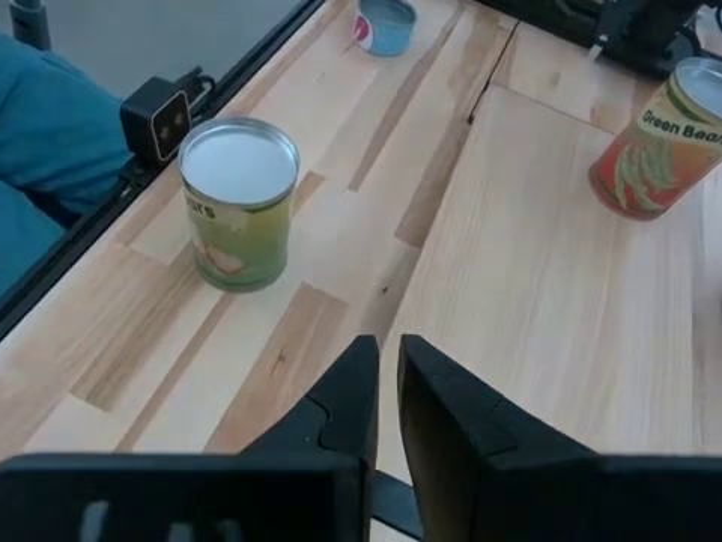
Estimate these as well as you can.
farther from camera (the spot at x=537, y=59 vs the spot at x=630, y=169): spot at x=537, y=59
the spot at x=324, y=57 compared to the spot at x=140, y=447, nearer: spot at x=140, y=447
range to the spot at x=609, y=334 (inches): 13.5
measured depth of the spot at x=415, y=449 (inches): 3.7
the spot at x=680, y=110 camera range (inches): 13.3
distance the spot at x=324, y=57 to the spot at x=140, y=447 (inches): 15.8
